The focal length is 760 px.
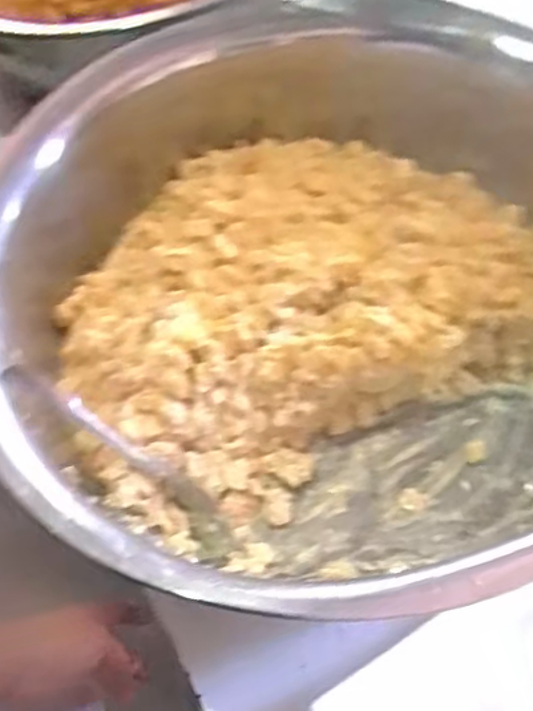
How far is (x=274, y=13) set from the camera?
75.1 centimetres

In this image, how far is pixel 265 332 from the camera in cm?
63.3

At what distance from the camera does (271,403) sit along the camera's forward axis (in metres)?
0.62

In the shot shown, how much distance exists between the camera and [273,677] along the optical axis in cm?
55.1

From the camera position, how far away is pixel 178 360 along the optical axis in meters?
0.59

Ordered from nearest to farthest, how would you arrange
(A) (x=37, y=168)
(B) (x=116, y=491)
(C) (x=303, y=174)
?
(B) (x=116, y=491), (A) (x=37, y=168), (C) (x=303, y=174)

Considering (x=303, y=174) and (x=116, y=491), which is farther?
(x=303, y=174)

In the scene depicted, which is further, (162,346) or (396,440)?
(396,440)

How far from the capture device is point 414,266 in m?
0.65

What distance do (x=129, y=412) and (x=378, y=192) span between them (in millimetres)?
294

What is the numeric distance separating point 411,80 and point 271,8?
147 mm

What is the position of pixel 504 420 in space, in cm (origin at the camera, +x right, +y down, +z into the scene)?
(21.0, 6.0, 67.5)

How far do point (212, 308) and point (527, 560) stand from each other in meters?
0.32

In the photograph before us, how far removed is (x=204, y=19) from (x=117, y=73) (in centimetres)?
9.0

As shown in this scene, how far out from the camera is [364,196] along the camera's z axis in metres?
0.71

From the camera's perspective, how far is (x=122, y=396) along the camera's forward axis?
1.988 ft

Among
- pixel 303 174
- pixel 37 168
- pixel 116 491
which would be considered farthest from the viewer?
pixel 303 174

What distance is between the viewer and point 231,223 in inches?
26.85

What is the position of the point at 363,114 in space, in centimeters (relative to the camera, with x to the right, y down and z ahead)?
(9.4, -22.3, 81.0)

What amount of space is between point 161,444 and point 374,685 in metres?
0.24

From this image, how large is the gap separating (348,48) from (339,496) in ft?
1.37

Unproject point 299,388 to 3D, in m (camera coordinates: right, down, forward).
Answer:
(0.027, 0.030, 0.615)
